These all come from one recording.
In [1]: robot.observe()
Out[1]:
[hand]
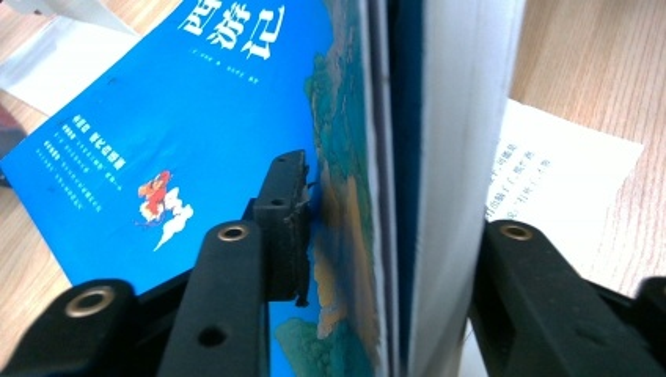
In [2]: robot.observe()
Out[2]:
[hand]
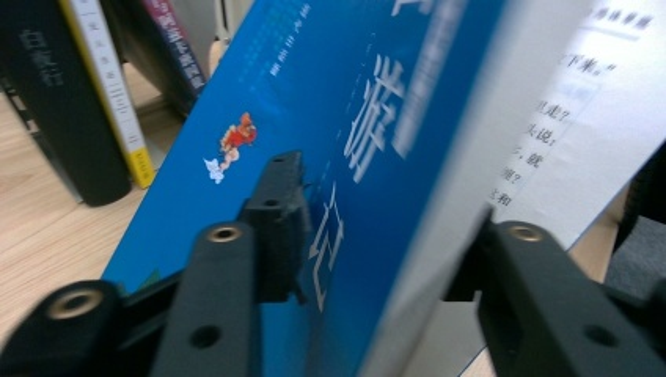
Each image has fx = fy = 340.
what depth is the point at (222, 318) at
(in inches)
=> ~2.1 inches.
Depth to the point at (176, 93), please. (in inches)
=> ~12.5 inches.
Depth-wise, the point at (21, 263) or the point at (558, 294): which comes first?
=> The point at (558, 294).
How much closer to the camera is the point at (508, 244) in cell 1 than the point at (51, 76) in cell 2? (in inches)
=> 5.4 inches.
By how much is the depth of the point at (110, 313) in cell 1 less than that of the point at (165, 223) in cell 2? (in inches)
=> 5.2 inches.
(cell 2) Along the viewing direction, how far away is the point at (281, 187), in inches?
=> ~3.6 inches.
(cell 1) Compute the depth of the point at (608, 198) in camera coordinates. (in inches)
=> ~5.1 inches.
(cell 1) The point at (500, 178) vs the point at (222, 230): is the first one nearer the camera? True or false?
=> False.
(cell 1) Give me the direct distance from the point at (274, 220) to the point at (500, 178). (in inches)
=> ~4.1 inches.
